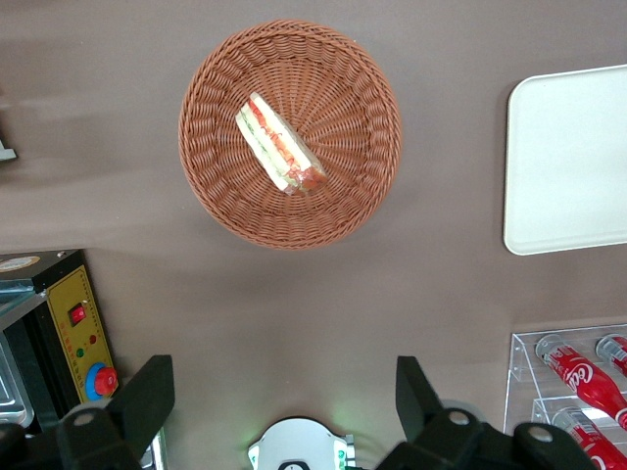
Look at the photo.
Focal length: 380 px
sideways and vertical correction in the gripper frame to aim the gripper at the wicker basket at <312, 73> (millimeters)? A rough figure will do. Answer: 9 right, 215 up
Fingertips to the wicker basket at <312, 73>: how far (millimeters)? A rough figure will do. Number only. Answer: 444
